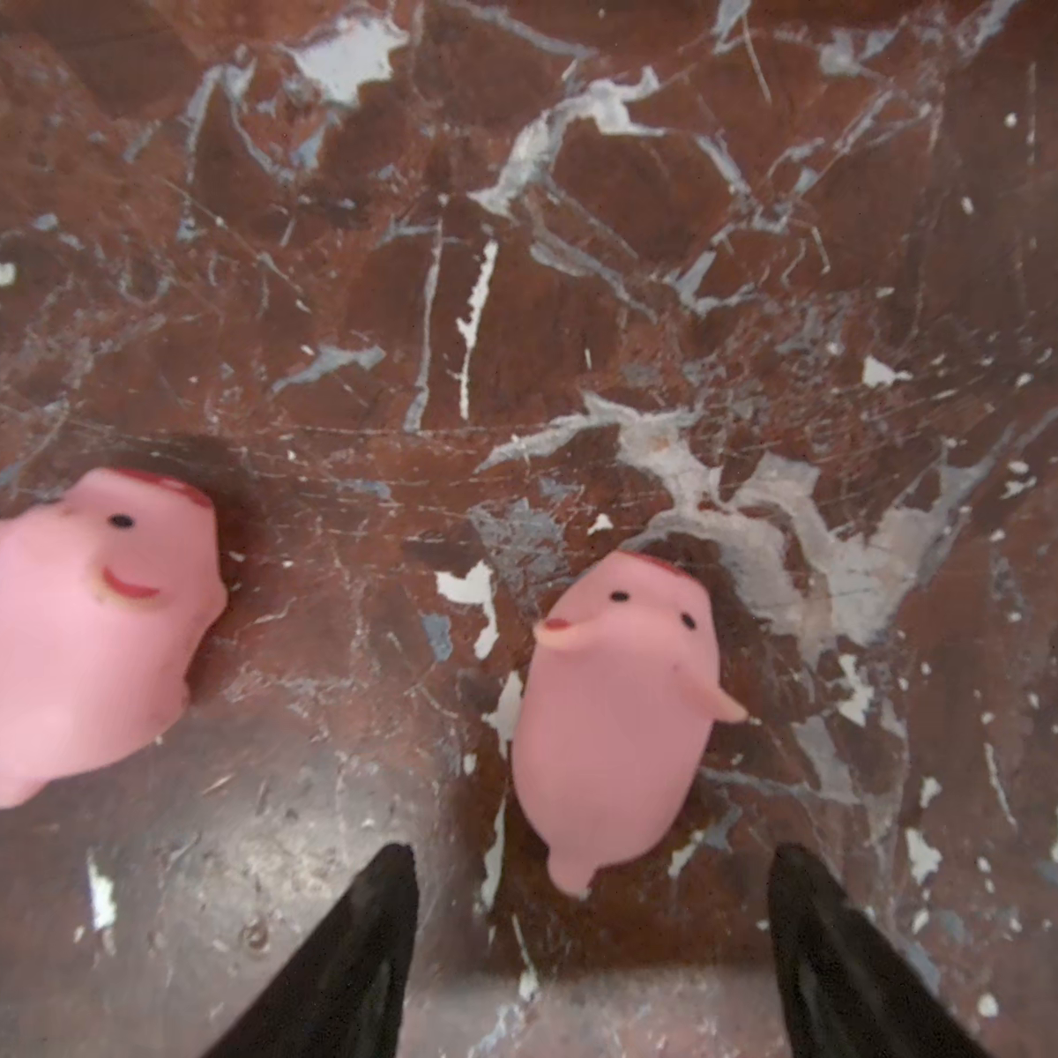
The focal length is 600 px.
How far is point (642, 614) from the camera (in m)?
0.092
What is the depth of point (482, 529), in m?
0.115
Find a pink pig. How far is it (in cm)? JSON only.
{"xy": [99, 604], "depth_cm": 8.7}
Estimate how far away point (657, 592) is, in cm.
9.5
